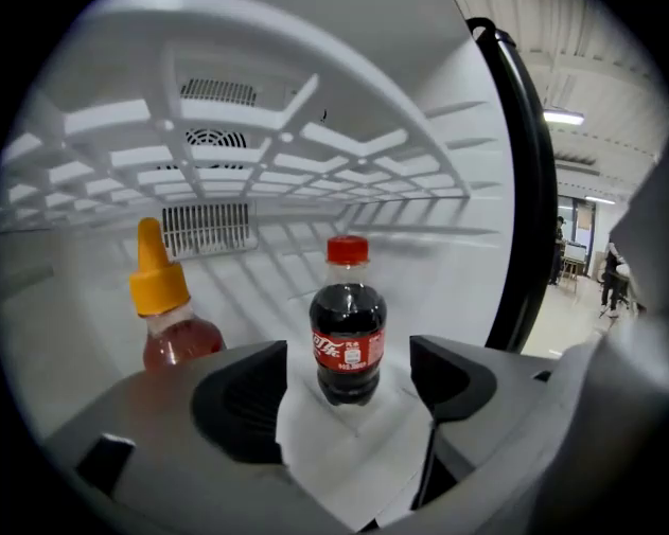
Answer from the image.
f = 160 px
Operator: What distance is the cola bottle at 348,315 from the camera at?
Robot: 10.2 centimetres
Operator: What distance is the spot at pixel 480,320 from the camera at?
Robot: 11.3 centimetres
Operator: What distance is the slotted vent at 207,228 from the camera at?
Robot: 13.6 centimetres
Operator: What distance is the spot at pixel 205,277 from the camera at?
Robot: 14.2 centimetres
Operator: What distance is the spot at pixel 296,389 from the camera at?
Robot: 15.3 centimetres
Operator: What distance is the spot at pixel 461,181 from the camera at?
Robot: 7.9 centimetres
